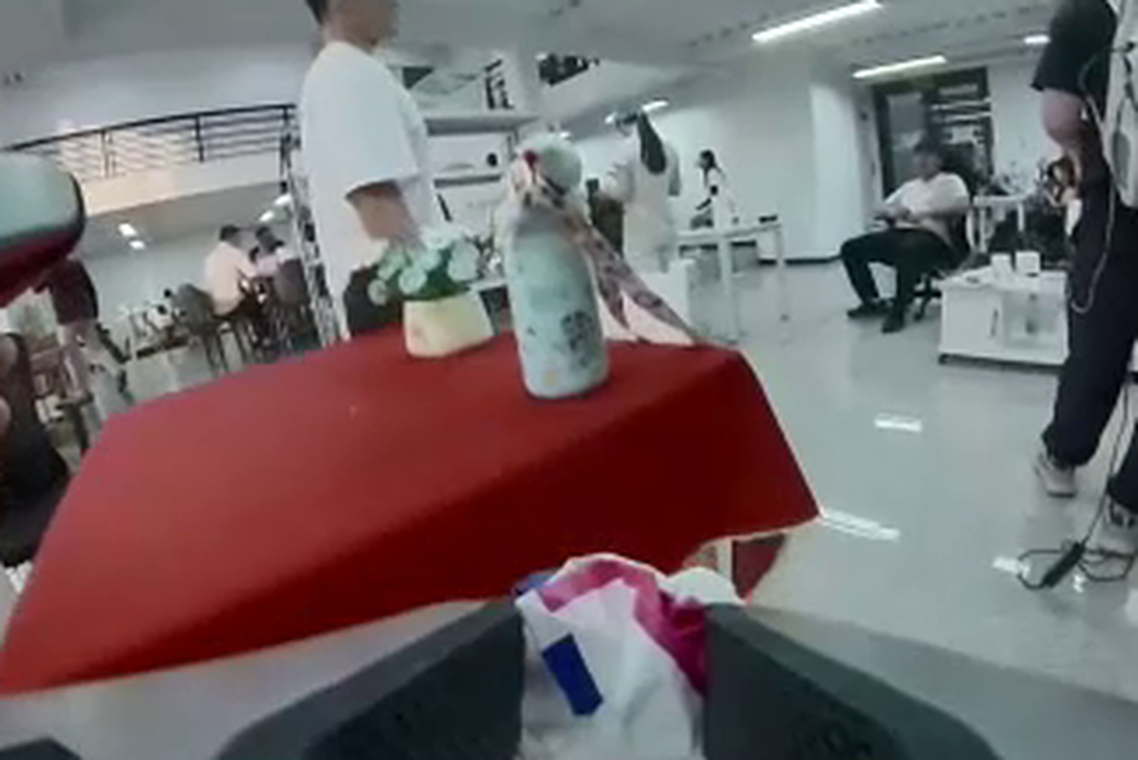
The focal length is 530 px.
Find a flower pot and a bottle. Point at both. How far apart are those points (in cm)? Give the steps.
Flower pot: at (453, 323), depth ≈ 68.1 cm
Bottle: at (554, 292), depth ≈ 40.8 cm
Offset across the image ≈ 16.9 cm
Depth offset = 68.1 - 40.8 = 27.3 cm
Straight-line distance = √(offset across the image² + depth offset²) = √(16.9² + 27.3²) = 32.1 cm
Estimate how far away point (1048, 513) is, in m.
1.225
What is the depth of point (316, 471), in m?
0.351
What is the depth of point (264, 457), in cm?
39.6
